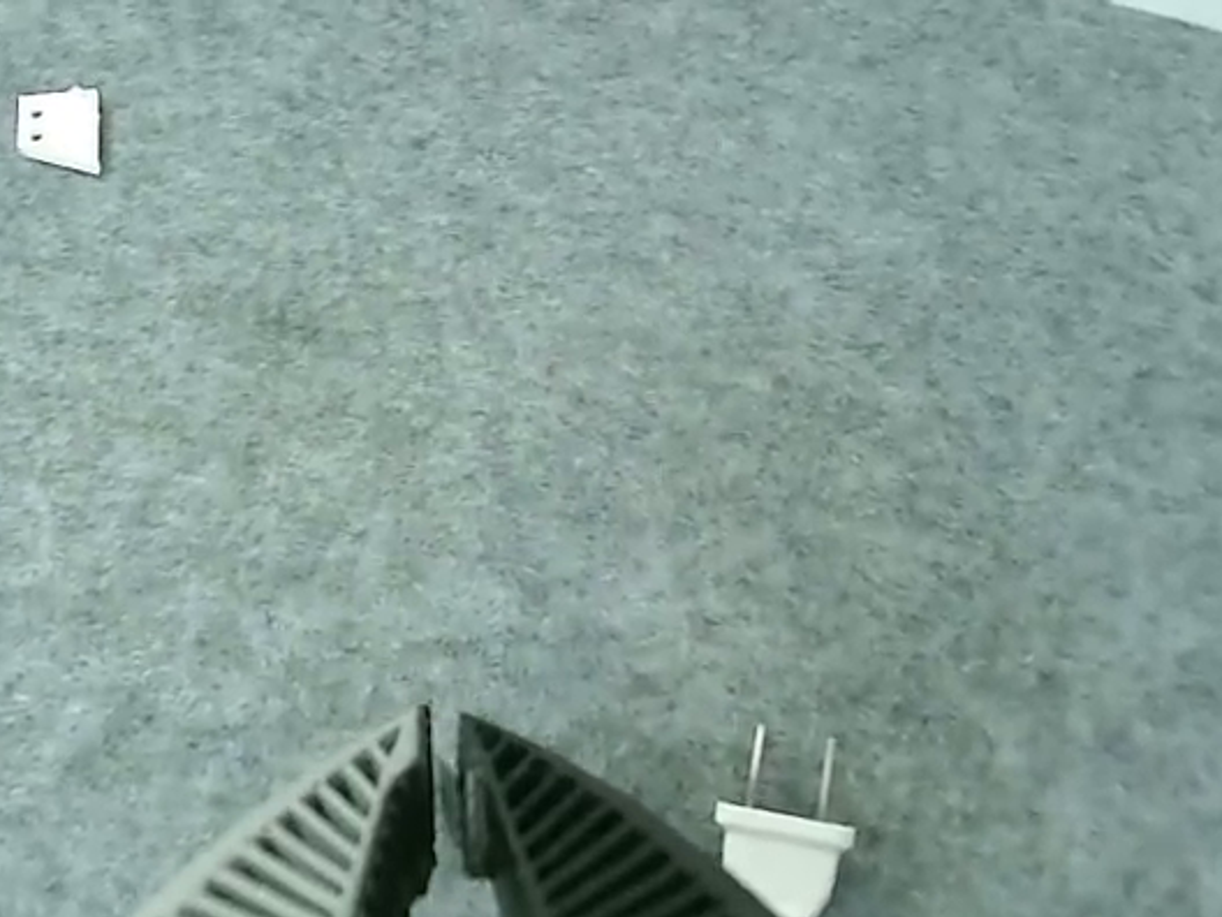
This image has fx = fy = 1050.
Prompt: Keeping the small white scrap at (54, 121) visible while masking the white two-prong plug at (781, 855), from which side of the image should a card slide in: right or left?
Response: Right

Prompt: Suppose I flip the picture like a mirror. Where does the white two-prong plug at (781, 855) land relative to the small white scrap at (54, 121): right or left?
Response: Left

